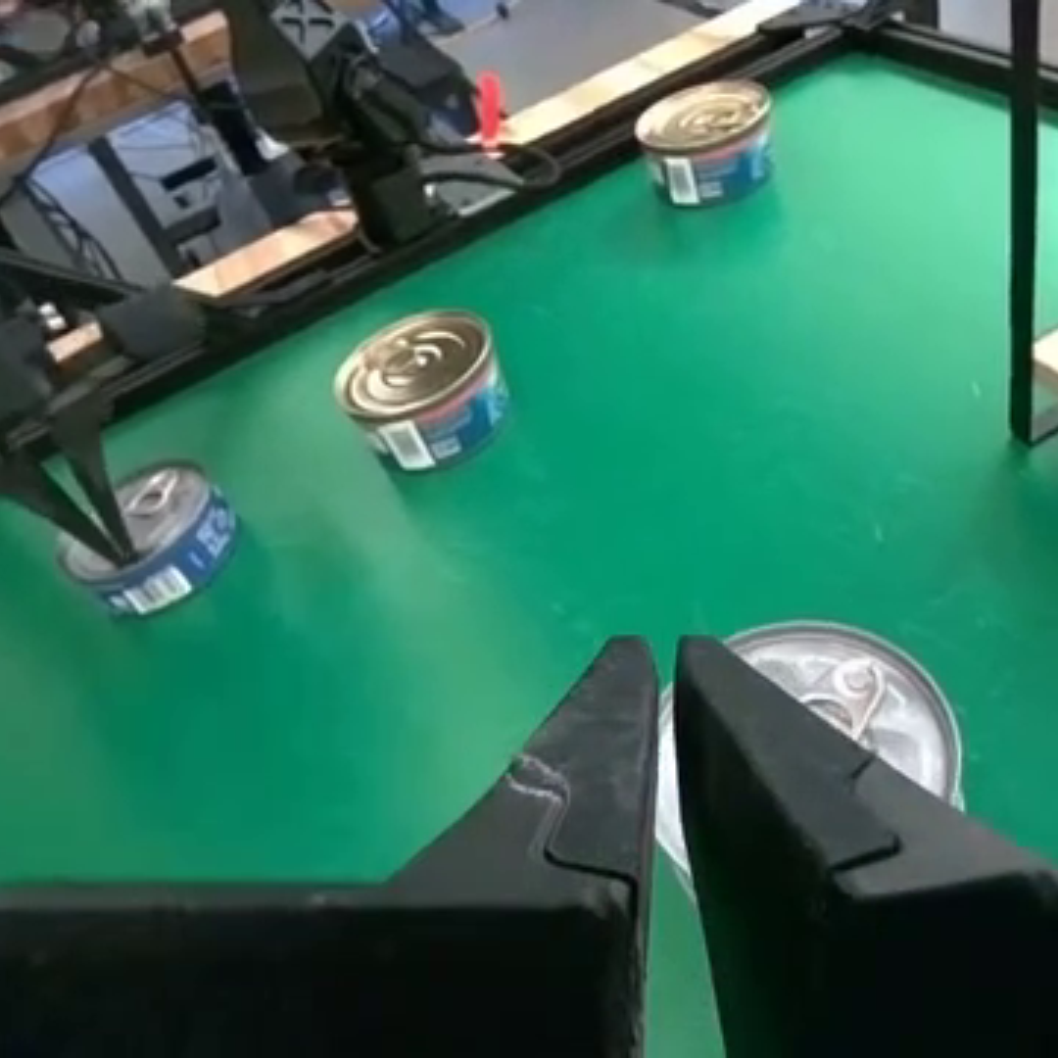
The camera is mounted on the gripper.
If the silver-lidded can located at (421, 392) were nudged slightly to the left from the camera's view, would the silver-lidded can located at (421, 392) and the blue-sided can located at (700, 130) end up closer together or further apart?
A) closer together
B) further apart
B
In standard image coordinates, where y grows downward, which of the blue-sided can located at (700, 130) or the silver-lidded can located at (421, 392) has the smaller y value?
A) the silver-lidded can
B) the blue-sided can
B
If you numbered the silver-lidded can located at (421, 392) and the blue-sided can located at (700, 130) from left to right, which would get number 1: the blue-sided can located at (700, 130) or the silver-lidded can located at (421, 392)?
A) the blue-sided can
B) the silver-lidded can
B
